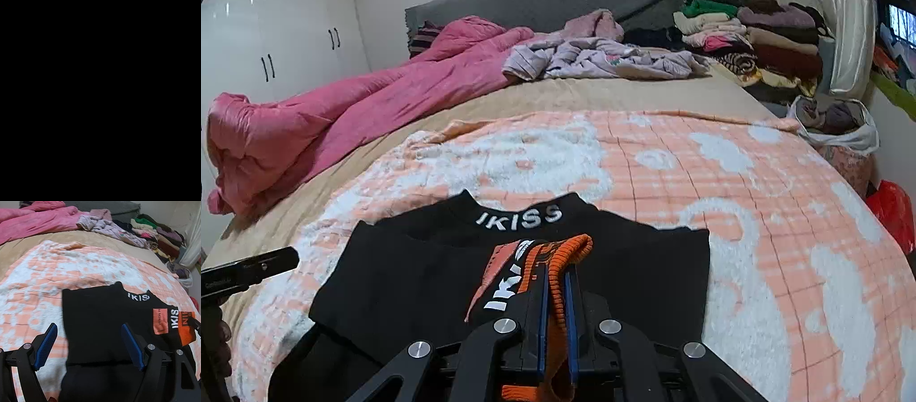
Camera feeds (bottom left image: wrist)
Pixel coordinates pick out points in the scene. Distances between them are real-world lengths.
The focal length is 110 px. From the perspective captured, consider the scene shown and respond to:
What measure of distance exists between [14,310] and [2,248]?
0.44 meters

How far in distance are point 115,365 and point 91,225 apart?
0.93 metres

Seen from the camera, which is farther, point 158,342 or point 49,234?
point 49,234

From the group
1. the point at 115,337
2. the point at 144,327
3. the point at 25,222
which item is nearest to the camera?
the point at 115,337

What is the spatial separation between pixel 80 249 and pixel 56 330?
431mm

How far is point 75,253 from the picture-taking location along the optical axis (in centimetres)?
37.5

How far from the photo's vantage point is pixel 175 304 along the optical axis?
0.41 meters

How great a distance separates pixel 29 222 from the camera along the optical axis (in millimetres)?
436

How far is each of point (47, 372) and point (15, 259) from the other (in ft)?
1.29

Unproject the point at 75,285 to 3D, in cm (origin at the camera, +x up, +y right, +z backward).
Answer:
(4.1, -6.4, -26.4)

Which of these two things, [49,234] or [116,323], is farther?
[49,234]

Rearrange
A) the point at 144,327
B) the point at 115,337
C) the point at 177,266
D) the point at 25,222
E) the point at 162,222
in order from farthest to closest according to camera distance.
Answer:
the point at 162,222
the point at 177,266
the point at 25,222
the point at 144,327
the point at 115,337

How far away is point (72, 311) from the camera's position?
209 millimetres

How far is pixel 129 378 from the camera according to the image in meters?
0.15

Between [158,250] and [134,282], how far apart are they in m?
1.45

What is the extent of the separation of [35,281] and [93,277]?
0.16m

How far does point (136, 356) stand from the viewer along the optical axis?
74mm

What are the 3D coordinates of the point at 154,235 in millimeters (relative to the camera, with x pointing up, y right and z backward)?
(989, 855, -1285)

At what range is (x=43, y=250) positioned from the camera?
34.6cm

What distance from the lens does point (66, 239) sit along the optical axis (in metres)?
0.52

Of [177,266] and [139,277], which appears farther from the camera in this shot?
[177,266]

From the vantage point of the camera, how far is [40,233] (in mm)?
502

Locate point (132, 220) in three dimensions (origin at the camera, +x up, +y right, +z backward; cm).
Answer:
(142.2, 61.9, -146.1)
